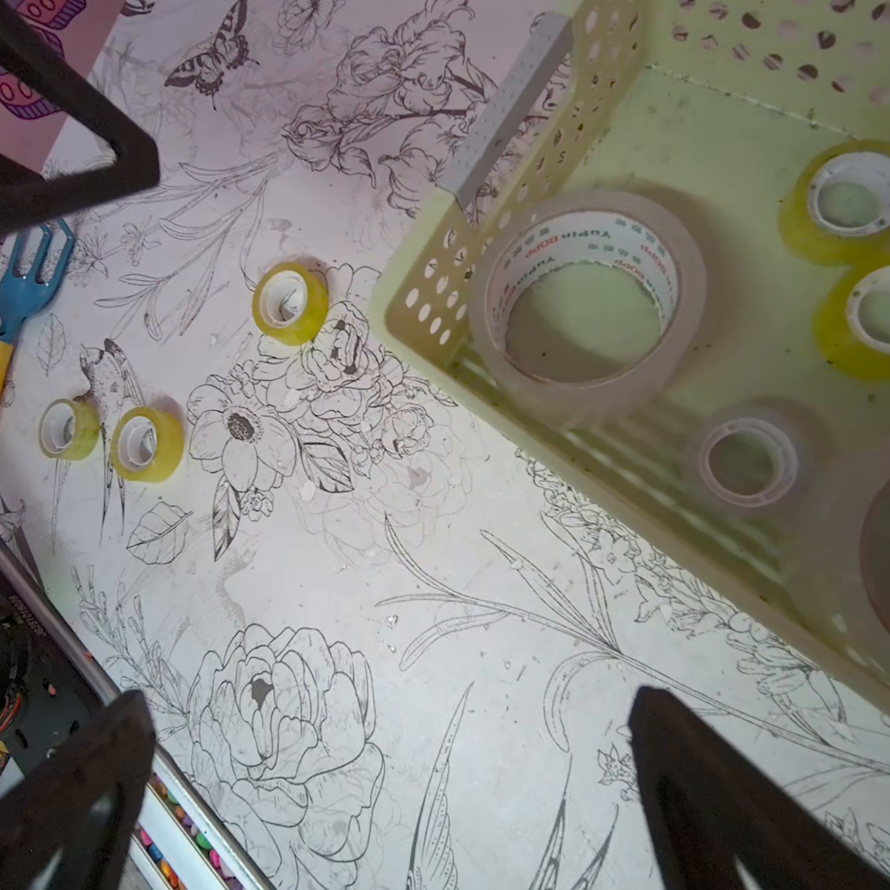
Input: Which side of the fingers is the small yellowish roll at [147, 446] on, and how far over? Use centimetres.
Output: 17.8 centimeters left
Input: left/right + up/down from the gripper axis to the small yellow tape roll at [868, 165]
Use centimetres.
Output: 20.4 centimeters right; 9.0 centimeters up
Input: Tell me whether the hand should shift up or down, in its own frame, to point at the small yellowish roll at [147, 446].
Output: down
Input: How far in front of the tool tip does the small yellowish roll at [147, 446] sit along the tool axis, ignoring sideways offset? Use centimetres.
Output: 25.2 centimeters
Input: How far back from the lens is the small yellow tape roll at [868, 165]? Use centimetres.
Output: 21.6 centimeters
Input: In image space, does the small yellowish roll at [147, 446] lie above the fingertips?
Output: yes
